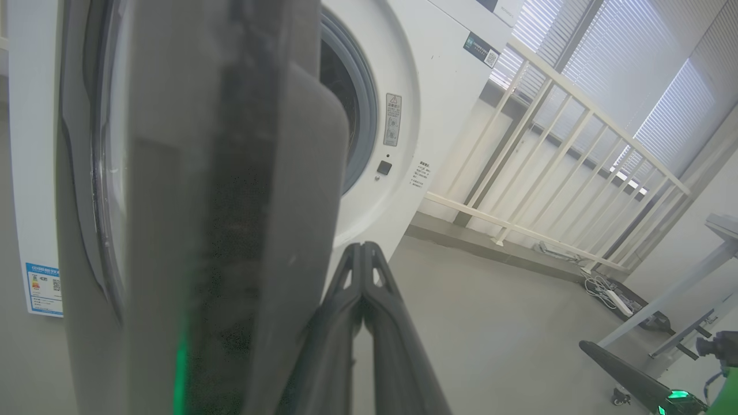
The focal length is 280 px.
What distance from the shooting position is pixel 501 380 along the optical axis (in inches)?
26.97

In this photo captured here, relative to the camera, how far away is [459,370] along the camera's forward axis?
0.67 meters

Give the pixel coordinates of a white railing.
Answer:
(548, 144)

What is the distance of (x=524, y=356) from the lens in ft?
2.59

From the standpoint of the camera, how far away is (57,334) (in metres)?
0.43
